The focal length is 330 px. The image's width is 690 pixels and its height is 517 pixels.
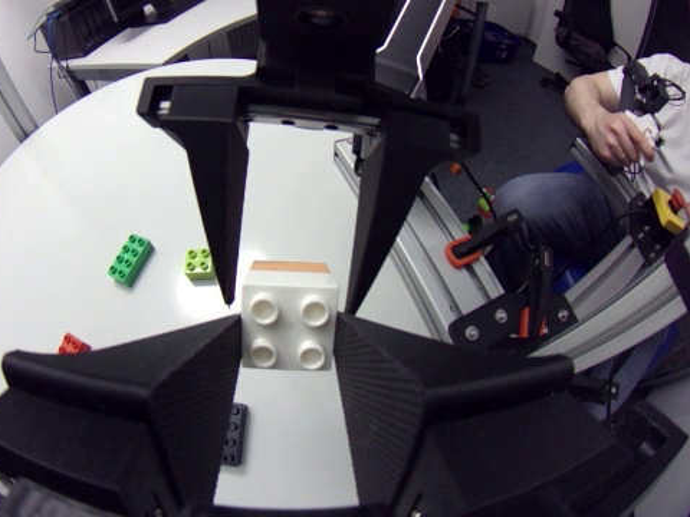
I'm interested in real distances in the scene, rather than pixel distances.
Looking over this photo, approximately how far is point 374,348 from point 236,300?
301mm

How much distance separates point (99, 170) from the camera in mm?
427

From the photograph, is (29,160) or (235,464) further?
(29,160)

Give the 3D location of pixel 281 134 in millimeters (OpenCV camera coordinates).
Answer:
(-96, -194, 477)

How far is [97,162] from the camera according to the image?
0.435 metres

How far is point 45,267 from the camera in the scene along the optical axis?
0.328m

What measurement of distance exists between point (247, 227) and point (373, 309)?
0.590 ft

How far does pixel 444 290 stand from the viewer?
0.323 meters

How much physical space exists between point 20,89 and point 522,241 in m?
1.656

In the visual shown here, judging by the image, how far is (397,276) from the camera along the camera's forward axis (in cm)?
36.7

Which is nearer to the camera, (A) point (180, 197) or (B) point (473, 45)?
(A) point (180, 197)

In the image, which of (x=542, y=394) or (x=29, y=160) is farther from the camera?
(x=29, y=160)

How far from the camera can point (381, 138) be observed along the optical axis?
0.414ft

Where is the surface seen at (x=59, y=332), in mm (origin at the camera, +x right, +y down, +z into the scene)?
(-352, 105, 289)

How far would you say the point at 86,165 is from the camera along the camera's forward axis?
0.430m

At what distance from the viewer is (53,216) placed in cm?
37.4

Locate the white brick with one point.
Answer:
(289,312)

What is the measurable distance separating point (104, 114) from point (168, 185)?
343 millimetres
